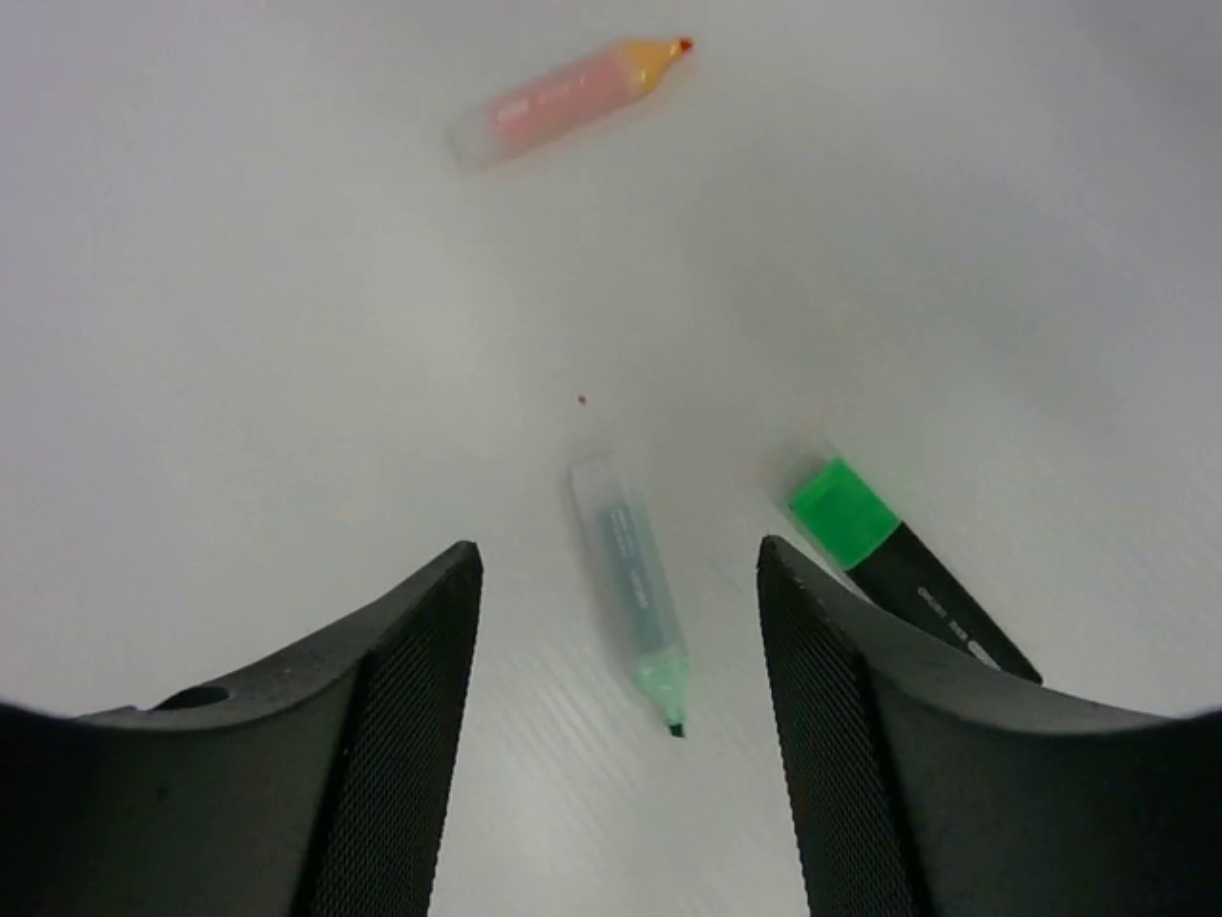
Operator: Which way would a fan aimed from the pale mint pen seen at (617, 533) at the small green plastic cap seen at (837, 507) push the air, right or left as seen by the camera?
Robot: right
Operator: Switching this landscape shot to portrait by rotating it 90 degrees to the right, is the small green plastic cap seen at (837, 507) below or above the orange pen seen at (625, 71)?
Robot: below
